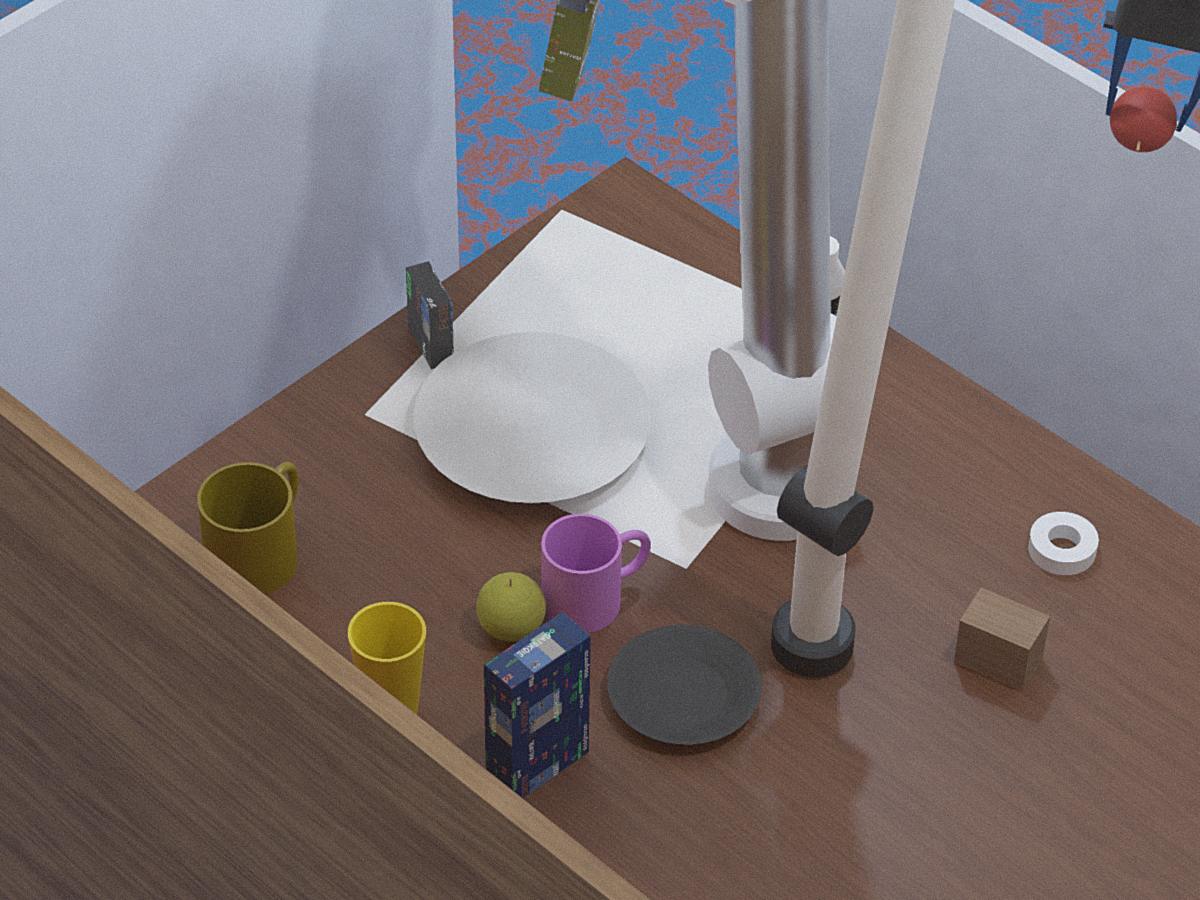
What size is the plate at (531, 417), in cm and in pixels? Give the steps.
Physical size ≈ 23.6 cm
Edge pixels: (414, 417), (650, 417)
Size in the image = 650 - 414 = 236 px
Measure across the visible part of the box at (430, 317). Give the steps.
Physical size ≈ 10.9 cm
Edge pixels: (428, 261), (432, 368)
Size in the image = √((432 - 428)² + (368 - 261)²) = 107 px
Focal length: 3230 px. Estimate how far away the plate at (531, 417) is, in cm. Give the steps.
Depth = focal length × physical size / size in the image = 3230 × 23.6 / 236 = 323.0 cm
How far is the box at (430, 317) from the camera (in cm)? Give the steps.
Depth = focal length × physical size / size in the image = 3230 × 10.9 / 107 = 329.0 cm
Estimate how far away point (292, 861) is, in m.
2.669
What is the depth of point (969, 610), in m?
3.011
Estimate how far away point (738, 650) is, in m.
3.032
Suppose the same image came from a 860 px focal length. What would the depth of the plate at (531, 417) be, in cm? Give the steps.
Depth = focal length × physical size / size in the image = 860 × 23.6 / 236 = 86.0 cm
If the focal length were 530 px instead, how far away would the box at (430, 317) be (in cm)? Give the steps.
Depth = focal length × physical size / size in the image = 530 × 10.9 / 107 = 54.0 cm
